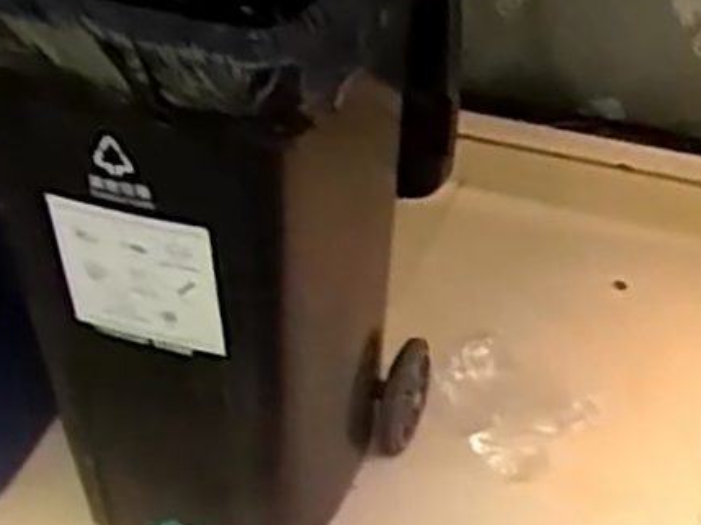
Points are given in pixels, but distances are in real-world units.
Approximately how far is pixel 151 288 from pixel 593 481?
74.8 cm

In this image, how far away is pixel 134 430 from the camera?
1.519 meters

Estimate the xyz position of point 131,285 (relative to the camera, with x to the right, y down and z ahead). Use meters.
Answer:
(-0.238, 0.025, 1.361)

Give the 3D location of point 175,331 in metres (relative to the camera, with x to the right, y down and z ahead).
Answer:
(-0.194, 0.076, 1.386)

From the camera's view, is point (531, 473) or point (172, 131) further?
point (531, 473)

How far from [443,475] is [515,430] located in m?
0.123

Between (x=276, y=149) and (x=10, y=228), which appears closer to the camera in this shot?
(x=276, y=149)

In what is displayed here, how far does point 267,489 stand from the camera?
1.524 metres

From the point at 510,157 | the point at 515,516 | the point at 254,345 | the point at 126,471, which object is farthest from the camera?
the point at 510,157

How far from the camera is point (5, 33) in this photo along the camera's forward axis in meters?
1.120

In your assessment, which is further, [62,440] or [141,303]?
[62,440]

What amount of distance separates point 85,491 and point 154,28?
72.8cm

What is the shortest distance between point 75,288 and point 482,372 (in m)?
0.725

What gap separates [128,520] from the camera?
1.620 m

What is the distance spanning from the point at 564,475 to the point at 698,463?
197 mm

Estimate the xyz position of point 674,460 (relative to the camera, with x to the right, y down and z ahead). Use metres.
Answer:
(0.463, 0.283, 1.736)

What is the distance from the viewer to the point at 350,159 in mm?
1648

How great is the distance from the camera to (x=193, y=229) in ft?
4.167

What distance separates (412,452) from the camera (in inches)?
70.77

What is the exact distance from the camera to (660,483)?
1.724m

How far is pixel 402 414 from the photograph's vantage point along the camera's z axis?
179.3cm

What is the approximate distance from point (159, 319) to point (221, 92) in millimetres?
377

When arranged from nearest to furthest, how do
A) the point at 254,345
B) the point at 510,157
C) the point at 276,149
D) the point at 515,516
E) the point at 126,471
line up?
1. the point at 276,149
2. the point at 254,345
3. the point at 126,471
4. the point at 515,516
5. the point at 510,157
